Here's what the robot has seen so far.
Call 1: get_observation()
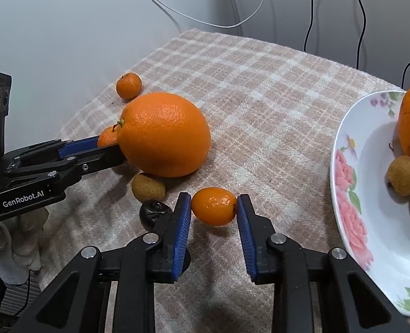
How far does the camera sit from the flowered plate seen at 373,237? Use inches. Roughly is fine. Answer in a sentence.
The flowered plate seen at 373,237 appears at a camera distance of 4 in.

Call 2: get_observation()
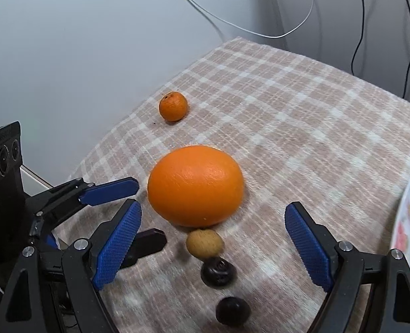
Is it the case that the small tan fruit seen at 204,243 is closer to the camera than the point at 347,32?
Yes

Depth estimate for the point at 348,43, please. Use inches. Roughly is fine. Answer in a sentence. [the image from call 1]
Seen from the camera, the point at 348,43 lies at a depth of 11 in.

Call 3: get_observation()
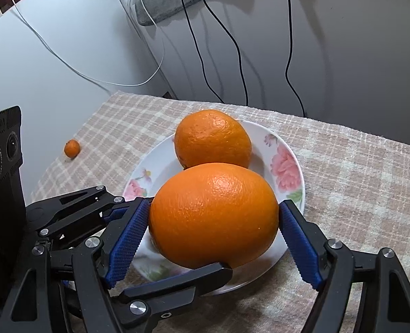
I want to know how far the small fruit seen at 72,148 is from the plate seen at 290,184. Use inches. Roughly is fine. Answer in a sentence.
The straight-line distance between the small fruit seen at 72,148 and the plate seen at 290,184 is 16 in.

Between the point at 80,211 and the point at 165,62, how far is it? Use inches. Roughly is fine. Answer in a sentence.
Measured point to point, the point at 165,62 and the point at 80,211 are 22 in apart.

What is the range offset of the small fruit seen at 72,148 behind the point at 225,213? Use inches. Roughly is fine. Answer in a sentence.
How much farther the small fruit seen at 72,148 is than the point at 225,213 from the camera: 11 in.

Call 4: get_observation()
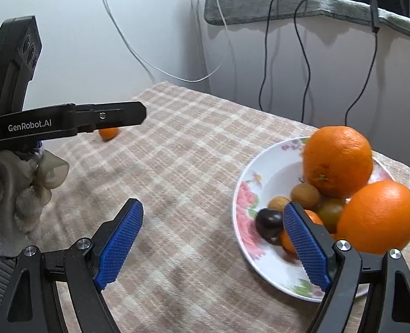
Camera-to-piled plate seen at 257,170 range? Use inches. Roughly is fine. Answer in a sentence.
From where the picture was taken, the piled plate seen at 257,170 is about 8 in away.

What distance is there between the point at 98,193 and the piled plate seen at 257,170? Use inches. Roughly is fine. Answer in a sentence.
The straight-line distance between the point at 98,193 and the piled plate seen at 257,170 is 8 in.

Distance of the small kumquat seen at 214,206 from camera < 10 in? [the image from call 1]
Yes

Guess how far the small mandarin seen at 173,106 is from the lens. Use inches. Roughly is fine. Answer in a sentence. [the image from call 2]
The depth of the small mandarin seen at 173,106 is 10 in.

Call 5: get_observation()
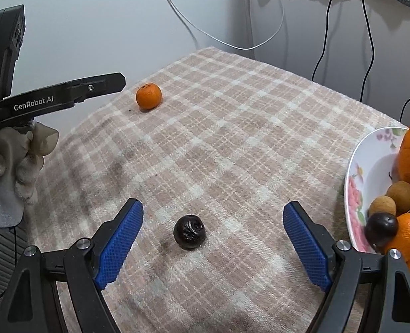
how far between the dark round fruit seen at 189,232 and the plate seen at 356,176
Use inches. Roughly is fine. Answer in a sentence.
The distance separating the dark round fruit seen at 189,232 and the plate seen at 356,176 is roughly 5 in.

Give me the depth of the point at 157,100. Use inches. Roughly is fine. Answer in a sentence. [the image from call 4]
Looking through the camera, the point at 157,100 is about 16 in away.

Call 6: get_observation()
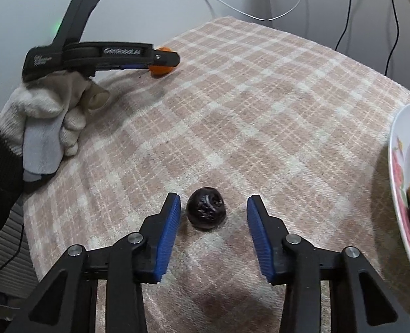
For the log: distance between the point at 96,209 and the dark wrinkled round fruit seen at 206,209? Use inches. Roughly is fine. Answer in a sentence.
Between the point at 96,209 and the dark wrinkled round fruit seen at 206,209, the distance is 4 in.

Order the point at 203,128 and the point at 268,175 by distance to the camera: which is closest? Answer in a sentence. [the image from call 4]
Comparing the point at 203,128 and the point at 268,175, the smaller distance from the camera belongs to the point at 268,175.

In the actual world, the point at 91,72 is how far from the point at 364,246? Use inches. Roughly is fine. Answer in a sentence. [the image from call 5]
Measured point to point, the point at 91,72 and the point at 364,246 are 16 in apart.

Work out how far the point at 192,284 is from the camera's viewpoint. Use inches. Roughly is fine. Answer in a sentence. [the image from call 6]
The distance between the lens and the point at 192,284 is 4 in.

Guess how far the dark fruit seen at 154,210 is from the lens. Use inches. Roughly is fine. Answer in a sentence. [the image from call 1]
The camera is separated from the dark fruit seen at 154,210 by 6 in.

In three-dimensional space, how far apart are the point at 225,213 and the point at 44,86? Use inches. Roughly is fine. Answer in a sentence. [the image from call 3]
The estimated distance from the point at 44,86 to the point at 225,213 is 20 in.

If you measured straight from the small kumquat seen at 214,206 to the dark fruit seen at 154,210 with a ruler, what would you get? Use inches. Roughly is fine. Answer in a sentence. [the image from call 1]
The segment joining the small kumquat seen at 214,206 and the dark fruit seen at 154,210 has a length of 2 in.

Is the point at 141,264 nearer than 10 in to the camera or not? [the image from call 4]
Yes

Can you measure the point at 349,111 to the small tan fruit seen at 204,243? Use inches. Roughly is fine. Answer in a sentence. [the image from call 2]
The 3D distance between the point at 349,111 and the small tan fruit seen at 204,243 comes to 8 in.

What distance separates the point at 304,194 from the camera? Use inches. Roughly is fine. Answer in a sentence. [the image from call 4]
From where the picture was taken, the point at 304,194 is about 7 in away.

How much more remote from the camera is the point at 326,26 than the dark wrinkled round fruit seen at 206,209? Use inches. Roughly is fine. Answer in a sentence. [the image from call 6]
Compared with the dark wrinkled round fruit seen at 206,209, the point at 326,26 is farther from the lens by 8 in.

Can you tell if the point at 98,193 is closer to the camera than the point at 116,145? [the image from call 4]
Yes

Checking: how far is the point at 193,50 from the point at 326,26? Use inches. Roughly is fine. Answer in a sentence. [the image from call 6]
The 3D distance between the point at 193,50 and the point at 326,26 comes to 13 in.

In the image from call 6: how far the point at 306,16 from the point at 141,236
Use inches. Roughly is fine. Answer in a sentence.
The Euclidean distance from the point at 306,16 to the point at 141,236 measures 21 in.

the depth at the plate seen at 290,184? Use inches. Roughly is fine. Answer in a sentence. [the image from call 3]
In camera coordinates, the plate seen at 290,184 has a depth of 6 in.

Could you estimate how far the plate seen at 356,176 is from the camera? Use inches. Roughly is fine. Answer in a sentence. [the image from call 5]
The plate seen at 356,176 appears at a camera distance of 5 in.

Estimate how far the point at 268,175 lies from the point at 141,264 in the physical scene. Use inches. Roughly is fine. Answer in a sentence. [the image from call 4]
The real-world distance between the point at 141,264 and the point at 268,175 is approximately 6 in.

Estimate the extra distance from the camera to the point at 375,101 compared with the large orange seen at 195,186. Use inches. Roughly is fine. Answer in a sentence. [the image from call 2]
From the camera, the point at 375,101 is more distant than the large orange seen at 195,186 by 1 in.

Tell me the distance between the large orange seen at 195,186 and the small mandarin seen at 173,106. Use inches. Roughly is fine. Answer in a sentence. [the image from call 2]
Measured in 3D, the distance from the large orange seen at 195,186 to the small mandarin seen at 173,106 is 6 in.

